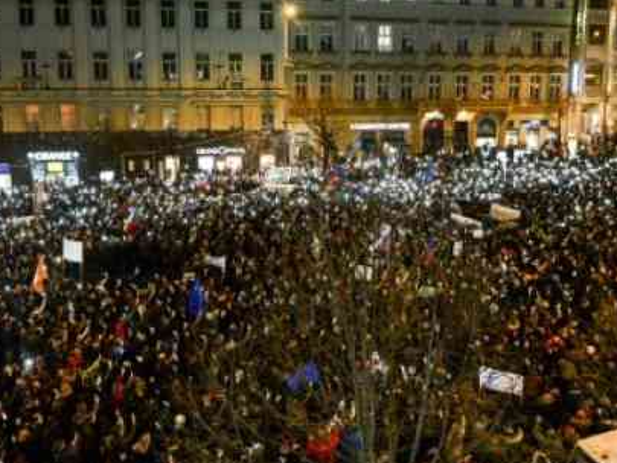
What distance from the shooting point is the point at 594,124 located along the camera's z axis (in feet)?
175

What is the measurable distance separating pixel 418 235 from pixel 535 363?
15.2 ft

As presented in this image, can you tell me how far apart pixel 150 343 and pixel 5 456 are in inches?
211

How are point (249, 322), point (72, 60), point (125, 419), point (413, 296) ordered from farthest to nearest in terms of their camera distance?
1. point (72, 60)
2. point (249, 322)
3. point (125, 419)
4. point (413, 296)

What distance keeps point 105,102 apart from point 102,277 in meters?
24.1

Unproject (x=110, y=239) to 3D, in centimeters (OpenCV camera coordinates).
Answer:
(-598, 24, 2363)

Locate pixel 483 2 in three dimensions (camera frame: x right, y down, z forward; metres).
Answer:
(11.09, -14.54, 49.24)

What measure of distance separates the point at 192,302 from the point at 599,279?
9.73 m

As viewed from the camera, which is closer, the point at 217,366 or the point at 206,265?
the point at 217,366

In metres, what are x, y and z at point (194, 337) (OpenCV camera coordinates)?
(-2.38, 2.19, 16.43)

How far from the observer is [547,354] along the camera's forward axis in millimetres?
15447

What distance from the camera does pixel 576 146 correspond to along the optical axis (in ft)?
164

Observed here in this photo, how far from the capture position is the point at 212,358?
42.9 feet

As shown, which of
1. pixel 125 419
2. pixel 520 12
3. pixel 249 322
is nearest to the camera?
pixel 125 419

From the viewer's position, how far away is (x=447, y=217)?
23934 mm

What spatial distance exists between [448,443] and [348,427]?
58.9 inches

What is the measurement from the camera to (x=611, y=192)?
28891 mm

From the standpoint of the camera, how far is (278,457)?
12761 mm

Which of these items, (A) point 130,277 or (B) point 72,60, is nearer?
(A) point 130,277

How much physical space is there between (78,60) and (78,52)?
0.41 m

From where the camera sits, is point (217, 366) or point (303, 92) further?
point (303, 92)

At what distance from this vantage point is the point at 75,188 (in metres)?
33.8

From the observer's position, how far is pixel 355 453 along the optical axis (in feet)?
29.9
